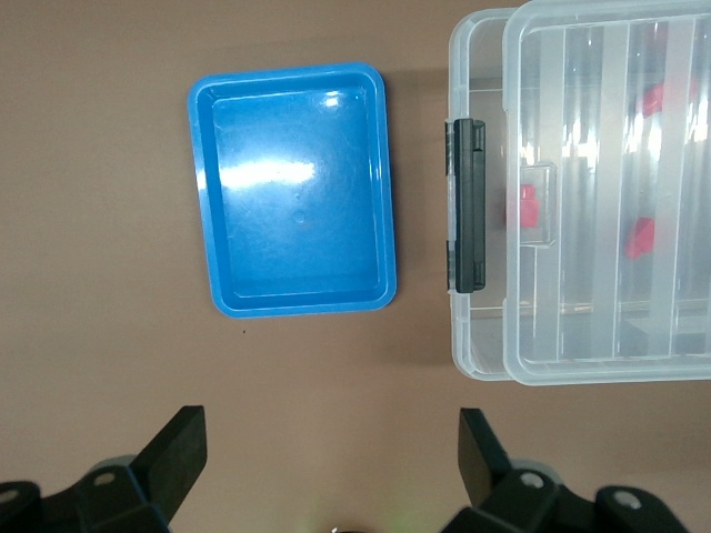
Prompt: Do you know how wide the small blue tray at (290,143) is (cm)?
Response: Around 26.2 centimetres.

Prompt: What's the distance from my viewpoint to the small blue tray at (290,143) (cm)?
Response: Around 60.2 centimetres.

